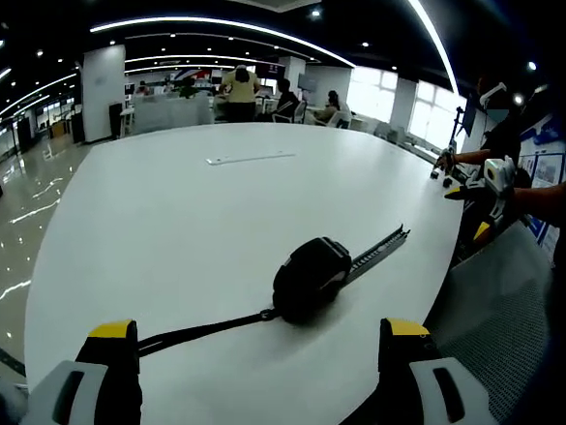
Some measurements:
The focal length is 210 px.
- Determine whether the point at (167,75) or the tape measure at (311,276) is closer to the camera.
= tape measure at (311,276)
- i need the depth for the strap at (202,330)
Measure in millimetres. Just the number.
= 178
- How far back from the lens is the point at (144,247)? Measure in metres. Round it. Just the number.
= 0.25
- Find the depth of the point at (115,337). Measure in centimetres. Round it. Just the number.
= 6
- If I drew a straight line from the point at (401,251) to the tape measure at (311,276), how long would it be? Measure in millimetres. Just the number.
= 261
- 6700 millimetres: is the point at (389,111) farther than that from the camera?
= No
